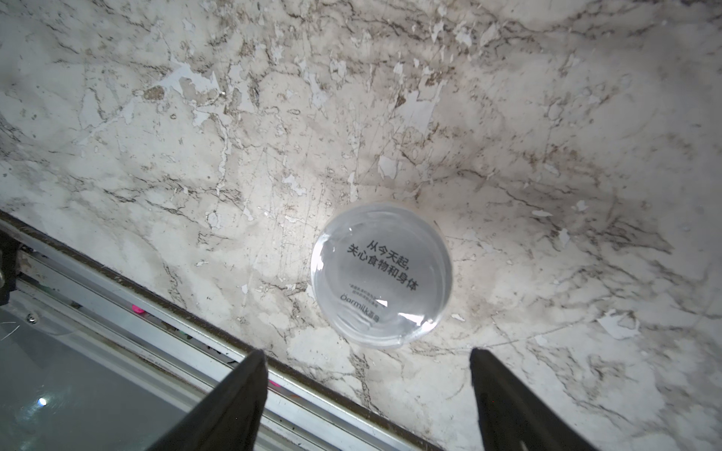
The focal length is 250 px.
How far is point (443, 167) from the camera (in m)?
0.165
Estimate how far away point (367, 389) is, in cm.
21.2
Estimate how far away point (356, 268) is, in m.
0.127
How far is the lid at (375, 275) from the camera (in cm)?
12.6
